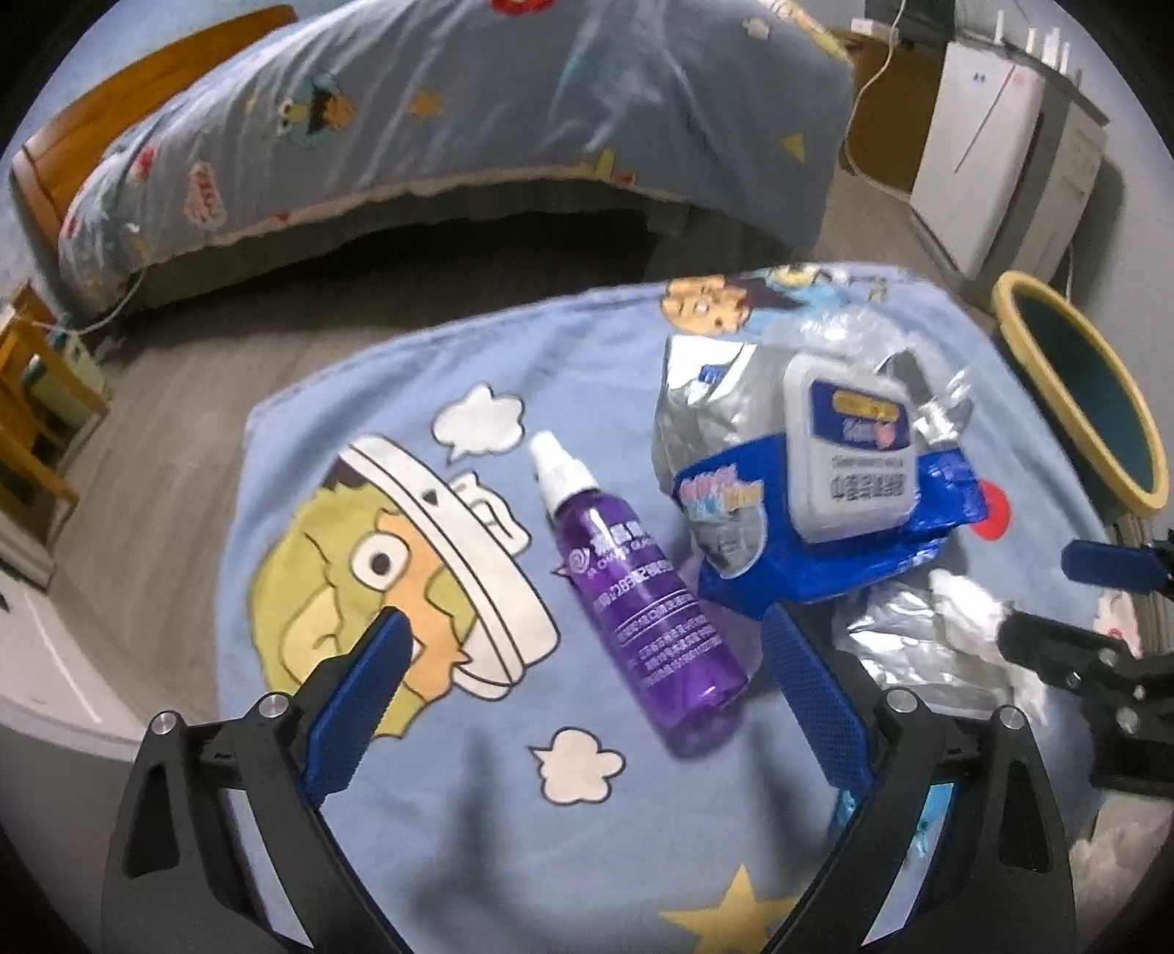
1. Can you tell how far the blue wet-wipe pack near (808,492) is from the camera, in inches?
Estimated at 5.1 in.
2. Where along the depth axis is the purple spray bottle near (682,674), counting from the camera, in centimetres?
It's 13.2 cm away.
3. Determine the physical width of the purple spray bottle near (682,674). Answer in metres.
It measures about 0.034 m.
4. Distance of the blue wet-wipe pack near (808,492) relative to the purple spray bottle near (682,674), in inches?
roughly 2.7 in
